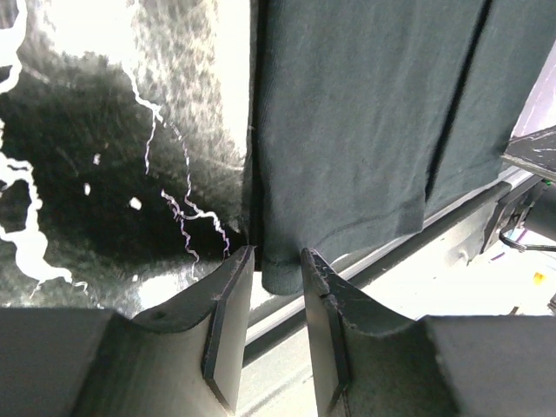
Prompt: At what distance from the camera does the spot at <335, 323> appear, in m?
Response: 0.080 m

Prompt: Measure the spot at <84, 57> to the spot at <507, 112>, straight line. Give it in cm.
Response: 29.1 cm

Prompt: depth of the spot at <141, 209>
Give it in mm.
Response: 111 mm

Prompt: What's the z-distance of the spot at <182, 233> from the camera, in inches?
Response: 5.0 in

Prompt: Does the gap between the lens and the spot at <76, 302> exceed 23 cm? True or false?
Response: False

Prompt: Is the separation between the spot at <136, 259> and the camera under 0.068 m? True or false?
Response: False

